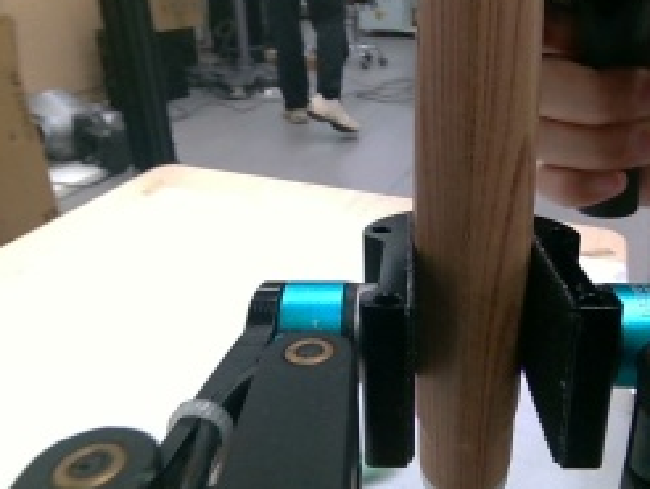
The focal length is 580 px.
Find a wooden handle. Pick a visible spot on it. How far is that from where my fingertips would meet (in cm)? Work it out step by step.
Where the fingertips would meet: pixel (458, 272), depth ~ 11.4 cm
Wooden handle: pixel (450, 233), depth ~ 8.2 cm
Ahead = object depth - fingertip depth = 8.2 - 11.4 = -3.2 cm
Right of the fingertips ~ -0.4 cm
Down from the fingertips ~ -0.7 cm
Straight-line distance = sqrt(ahead**2 + right**2 + down**2) = sqrt((-3.2)**2 + (-0.4)**2 + (-0.7)**2) = 3.3 cm
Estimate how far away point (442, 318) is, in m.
0.09
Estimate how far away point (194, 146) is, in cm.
261.7
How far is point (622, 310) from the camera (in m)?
0.07
